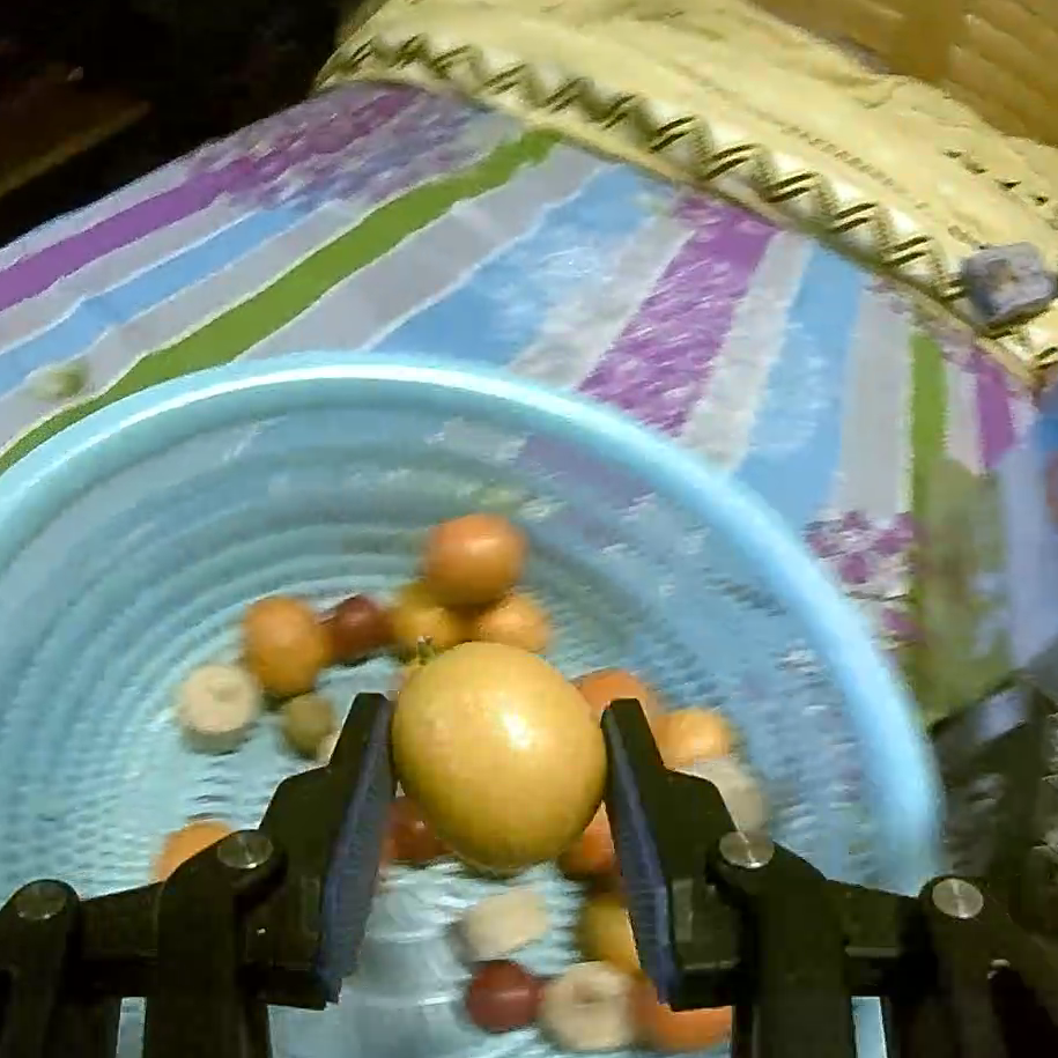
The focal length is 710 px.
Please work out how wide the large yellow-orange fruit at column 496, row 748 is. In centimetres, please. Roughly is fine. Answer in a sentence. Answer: The breadth of the large yellow-orange fruit at column 496, row 748 is about 4 cm.
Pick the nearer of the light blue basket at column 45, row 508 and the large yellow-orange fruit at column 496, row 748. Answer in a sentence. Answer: Between the light blue basket at column 45, row 508 and the large yellow-orange fruit at column 496, row 748, the one more in the foreground is the large yellow-orange fruit.
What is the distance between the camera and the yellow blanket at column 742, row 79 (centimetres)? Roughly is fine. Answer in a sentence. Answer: The picture puts the yellow blanket at column 742, row 79 at a depth of 80 cm.
